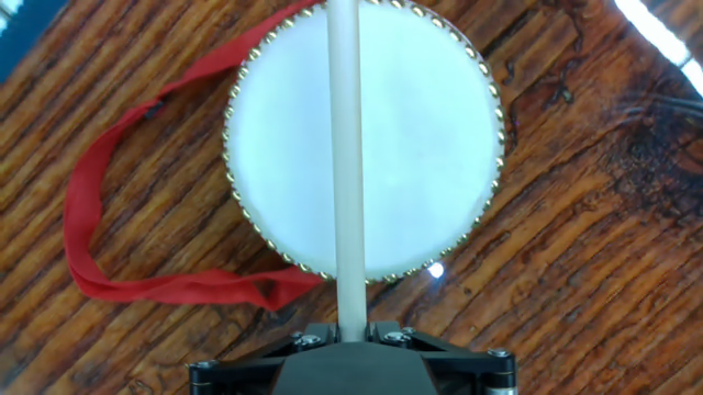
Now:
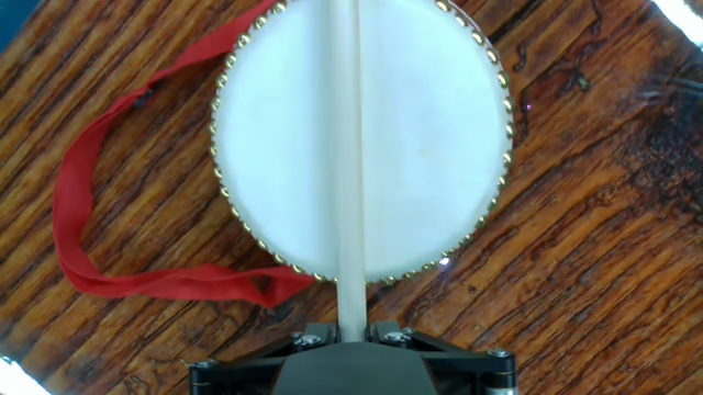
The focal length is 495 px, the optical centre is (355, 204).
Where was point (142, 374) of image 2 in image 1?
[146, 379]
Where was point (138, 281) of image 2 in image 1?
[145, 286]
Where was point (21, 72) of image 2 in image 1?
[34, 85]
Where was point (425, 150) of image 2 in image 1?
[423, 155]
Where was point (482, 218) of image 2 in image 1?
[478, 219]
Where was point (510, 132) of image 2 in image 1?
[501, 138]
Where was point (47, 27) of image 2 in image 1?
[61, 43]
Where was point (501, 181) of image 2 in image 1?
[494, 184]
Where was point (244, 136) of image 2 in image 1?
[254, 142]
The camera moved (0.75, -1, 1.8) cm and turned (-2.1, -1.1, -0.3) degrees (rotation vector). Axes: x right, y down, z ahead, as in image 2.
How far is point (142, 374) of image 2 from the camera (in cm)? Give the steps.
Match in image 1: (146, 379)
Lens distortion: small
Without the rotation = (146, 379) rotated by (2.1, 1.1, 0.3) degrees = (159, 357)
Shift in x = 159 − 142 = 17 px
Pixels from centre = 159 − 355 = -196 px
Depth = (focal length × move right − pixels from centre × move ahead) / shift = (495 × 0.75 − (-196) × 1.8) / 17 = (371.25 − (-352.8)) / 17 = 724.05 / 17 = 42.6 cm
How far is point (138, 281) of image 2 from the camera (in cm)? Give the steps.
Match in image 1: (145, 286)
Lens distortion: small
Without the rotation = (145, 286) rotated by (2.1, 1.1, 0.3) degrees = (157, 266)
Shift in x = 157 − 138 = 19 px
Pixels from centre = 157 − 355 = -198 px
Depth = (focal length × move right − pixels from centre × move ahead) / shift = (495 × 0.75 − (-198) × 1.8) / 19 = (371.25 − (-356.4)) / 19 = 727.65 / 19 = 38.3 cm
